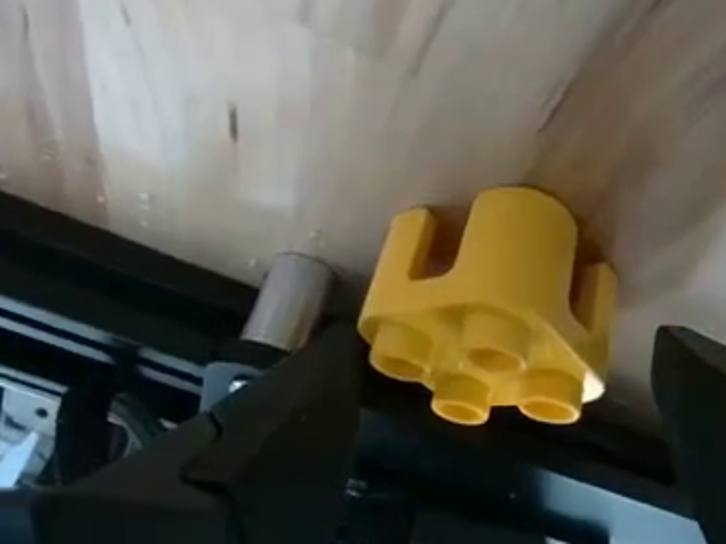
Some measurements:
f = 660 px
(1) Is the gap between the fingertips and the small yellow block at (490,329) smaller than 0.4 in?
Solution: no
